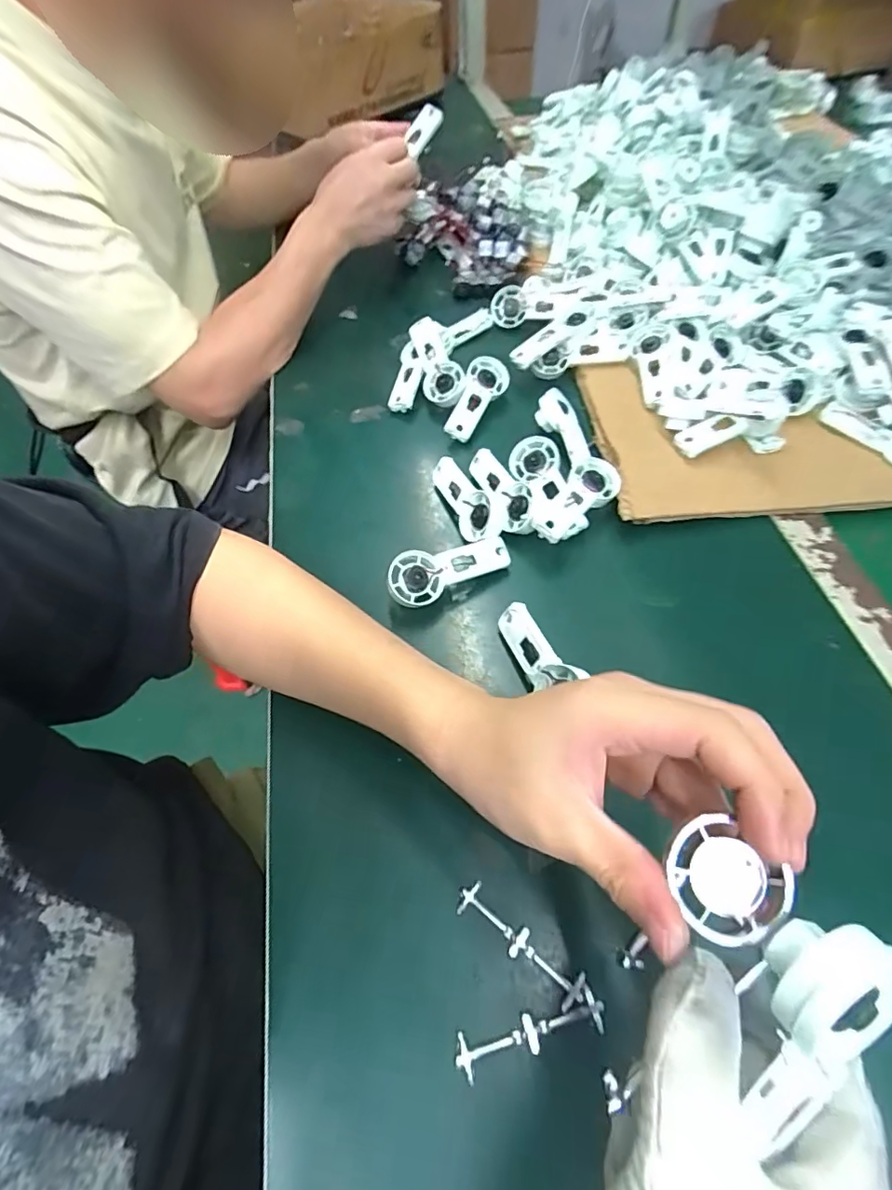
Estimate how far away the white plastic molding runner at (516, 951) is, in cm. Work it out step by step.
Edge pixels: (461, 889), (590, 1004)
True span ≈ 8.8 cm
Span in the image = sqrt((590 - 461)^2 + (1004 - 889)^2) = 173 px
Focal length ≈ 540 px
Distance from the camera = focal length * true span / span in the image = 540 * 8.8 / 173 = 27.5 cm
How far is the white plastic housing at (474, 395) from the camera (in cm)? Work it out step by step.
Edge pixels: (496, 358), (460, 442)
True span ≈ 8.6 cm
Span in the image = sqrt((496 - 460)^2 + (442 - 358)^2) = 91 px
Distance from the camera = focal length * true span / span in the image = 540 * 8.6 / 91 = 51.0 cm
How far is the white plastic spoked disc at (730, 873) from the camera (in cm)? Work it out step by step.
Edge pixels: (673, 839), (777, 928)
True span ≈ 4.5 cm
Span in the image = sqrt((777 - 673)^2 + (928 - 839)^2) = 137 px
Distance from the camera = focal length * true span / span in the image = 540 * 4.5 / 137 = 17.7 cm
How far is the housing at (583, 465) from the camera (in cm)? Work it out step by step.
Edge pixels: (539, 399), (610, 502)
True span ≈ 10.6 cm
Span in the image = sqrt((610 - 539)^2 + (502 - 399)^2) = 125 px
Distance from the camera = focal length * true span / span in the image = 540 * 10.6 / 125 = 45.8 cm
